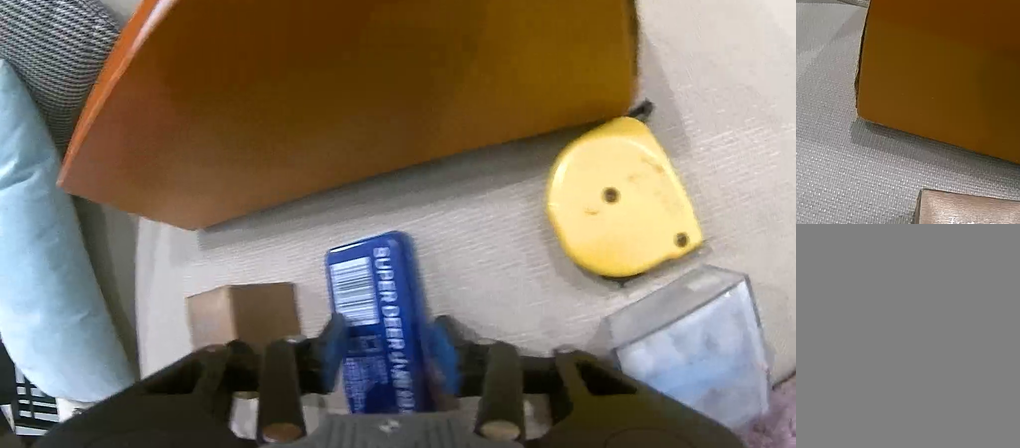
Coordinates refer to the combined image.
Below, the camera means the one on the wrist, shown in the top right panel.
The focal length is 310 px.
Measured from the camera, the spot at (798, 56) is 10 inches away.
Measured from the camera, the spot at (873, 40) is 6 inches away.
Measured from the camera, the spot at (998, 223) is 5 inches away.
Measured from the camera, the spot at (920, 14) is 6 inches away.
